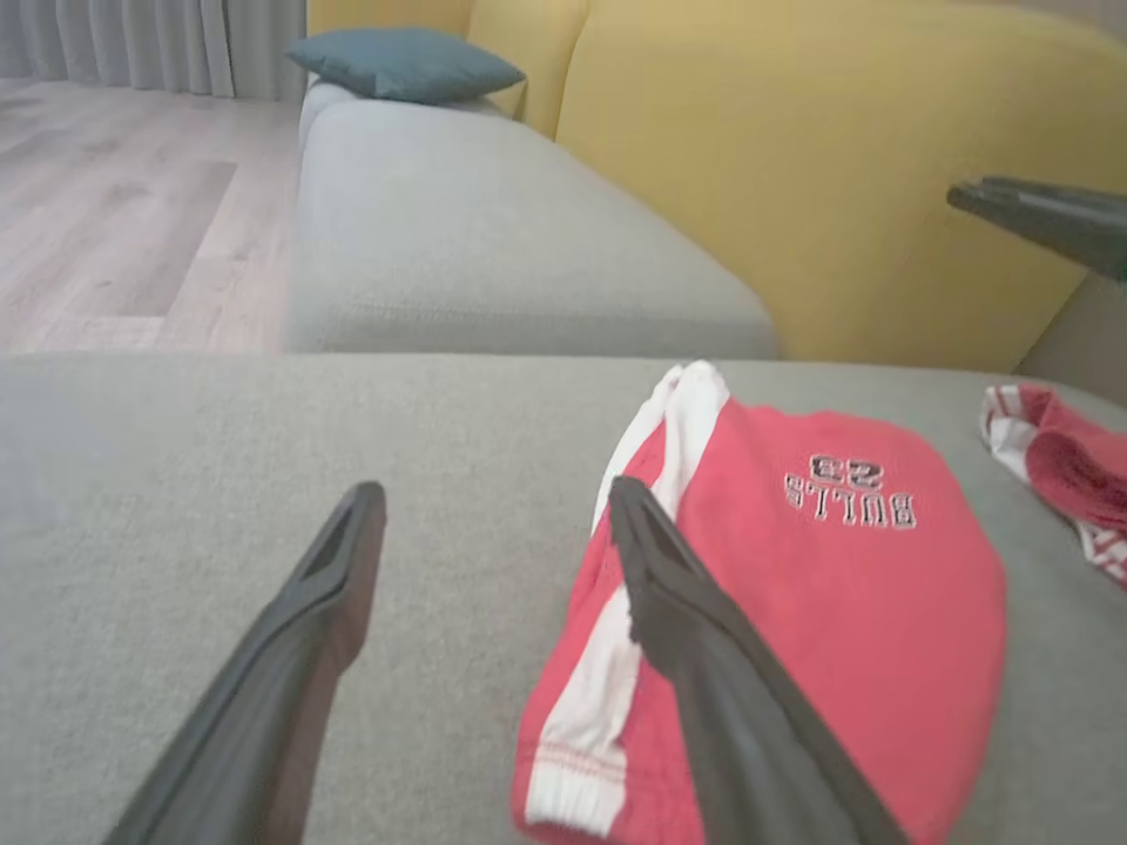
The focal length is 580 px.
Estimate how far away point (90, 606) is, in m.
0.211
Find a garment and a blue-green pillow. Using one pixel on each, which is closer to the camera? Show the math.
Garment: pixel (815, 506), depth ≈ 28.1 cm
Blue-green pillow: pixel (413, 66), depth ≈ 140.1 cm
Comparison: 28.1 < 140.1
Answer: garment
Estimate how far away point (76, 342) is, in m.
0.994
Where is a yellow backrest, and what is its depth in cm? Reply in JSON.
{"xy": [789, 119], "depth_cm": 71.7}
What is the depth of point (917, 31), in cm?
58.0
